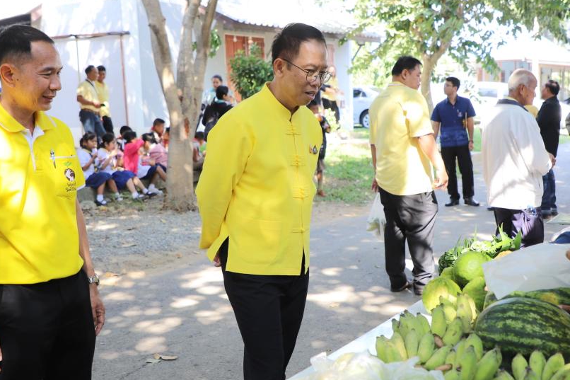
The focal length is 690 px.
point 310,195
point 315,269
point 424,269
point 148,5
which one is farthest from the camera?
point 148,5

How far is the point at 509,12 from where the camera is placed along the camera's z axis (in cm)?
1346

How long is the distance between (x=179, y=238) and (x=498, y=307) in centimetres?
703

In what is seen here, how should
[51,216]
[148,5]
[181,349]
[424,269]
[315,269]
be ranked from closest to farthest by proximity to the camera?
1. [51,216]
2. [181,349]
3. [424,269]
4. [315,269]
5. [148,5]

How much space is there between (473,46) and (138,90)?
8557 mm

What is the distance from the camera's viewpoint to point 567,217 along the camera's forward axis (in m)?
7.93

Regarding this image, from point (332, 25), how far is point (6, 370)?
21.5m

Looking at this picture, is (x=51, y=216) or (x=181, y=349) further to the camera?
(x=181, y=349)

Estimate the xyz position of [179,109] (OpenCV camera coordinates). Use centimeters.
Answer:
(-160, -122, 1044)

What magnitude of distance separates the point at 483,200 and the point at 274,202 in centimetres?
978

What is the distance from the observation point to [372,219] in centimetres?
719

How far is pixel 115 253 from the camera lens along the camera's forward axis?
8.54 m

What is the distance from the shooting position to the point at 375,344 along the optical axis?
2802mm

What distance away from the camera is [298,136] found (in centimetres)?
351

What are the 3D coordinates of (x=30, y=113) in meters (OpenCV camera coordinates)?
(-1.12, -0.34, 3.05)

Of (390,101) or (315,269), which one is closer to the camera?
(390,101)

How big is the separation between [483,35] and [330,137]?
5623 millimetres

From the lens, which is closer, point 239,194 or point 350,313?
point 239,194

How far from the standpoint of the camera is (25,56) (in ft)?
9.55

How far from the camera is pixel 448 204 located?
1197 centimetres

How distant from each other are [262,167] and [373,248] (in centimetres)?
571

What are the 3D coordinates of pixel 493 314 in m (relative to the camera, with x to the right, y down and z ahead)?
(0.82, 0.49, 2.69)

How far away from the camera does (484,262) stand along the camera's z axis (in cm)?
355
